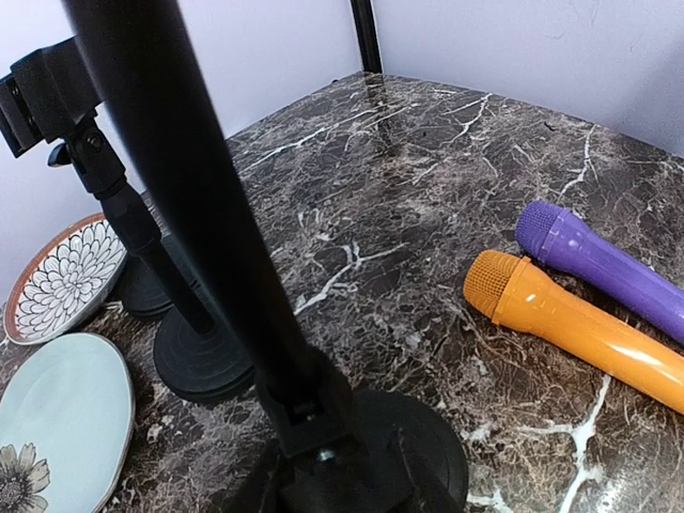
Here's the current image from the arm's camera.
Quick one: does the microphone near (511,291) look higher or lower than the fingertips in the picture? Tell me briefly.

In the picture, the microphone near (511,291) appears higher than the fingertips.

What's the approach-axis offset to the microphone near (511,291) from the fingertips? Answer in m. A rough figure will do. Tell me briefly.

Something like 0.12m.

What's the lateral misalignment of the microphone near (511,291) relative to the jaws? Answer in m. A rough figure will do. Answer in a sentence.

It's 0.11m right.

